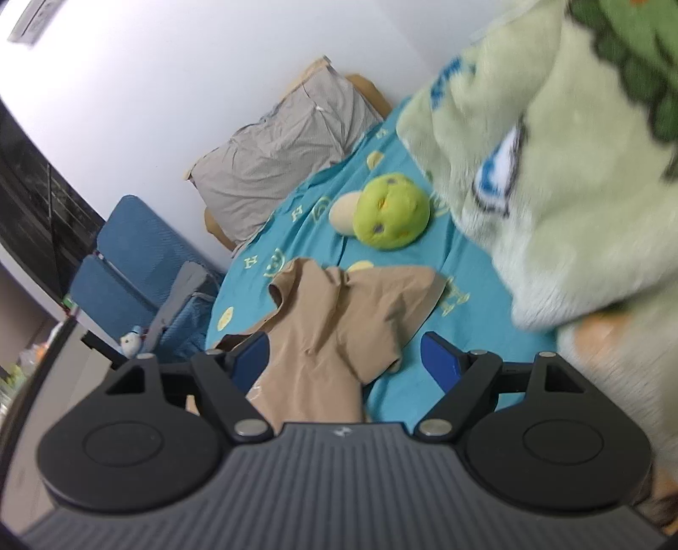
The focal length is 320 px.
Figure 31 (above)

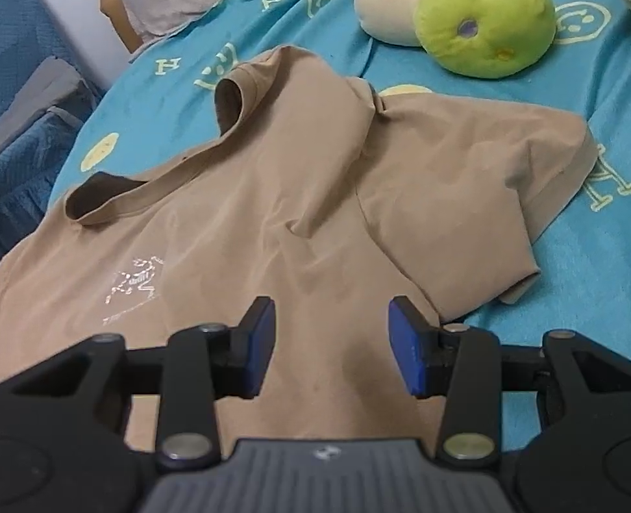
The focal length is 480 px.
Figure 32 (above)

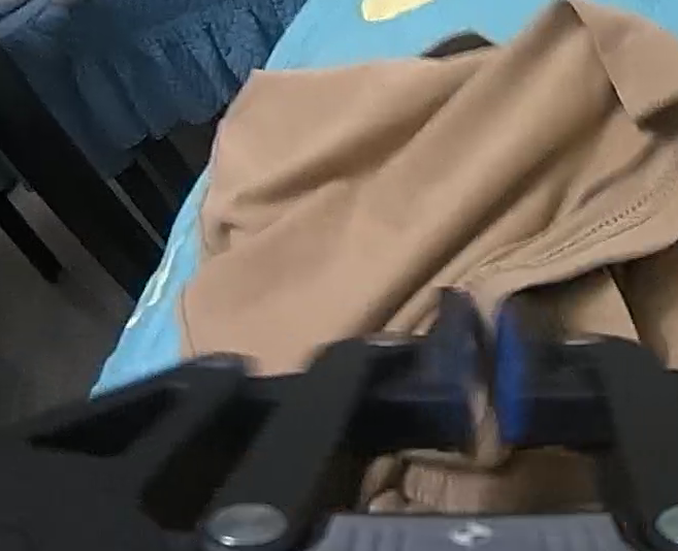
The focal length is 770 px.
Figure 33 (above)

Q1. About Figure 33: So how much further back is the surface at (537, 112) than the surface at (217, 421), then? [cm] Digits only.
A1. 8.9

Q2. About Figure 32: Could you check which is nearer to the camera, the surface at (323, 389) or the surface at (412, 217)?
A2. surface at (323, 389)

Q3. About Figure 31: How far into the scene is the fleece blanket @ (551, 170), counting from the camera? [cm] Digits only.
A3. 14.4

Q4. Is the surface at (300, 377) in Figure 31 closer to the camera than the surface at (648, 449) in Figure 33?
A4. No.

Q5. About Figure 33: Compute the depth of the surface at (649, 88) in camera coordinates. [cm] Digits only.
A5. 16.0

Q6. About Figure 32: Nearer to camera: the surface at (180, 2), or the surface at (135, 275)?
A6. surface at (135, 275)

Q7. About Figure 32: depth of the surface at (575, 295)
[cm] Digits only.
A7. 21.1

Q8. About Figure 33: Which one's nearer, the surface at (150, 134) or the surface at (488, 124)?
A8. surface at (488, 124)

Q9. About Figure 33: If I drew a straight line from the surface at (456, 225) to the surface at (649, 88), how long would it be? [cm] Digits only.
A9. 5.4

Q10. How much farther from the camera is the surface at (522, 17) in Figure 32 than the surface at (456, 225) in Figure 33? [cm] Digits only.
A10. 13.6

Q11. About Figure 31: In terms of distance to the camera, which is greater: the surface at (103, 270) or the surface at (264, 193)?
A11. surface at (103, 270)

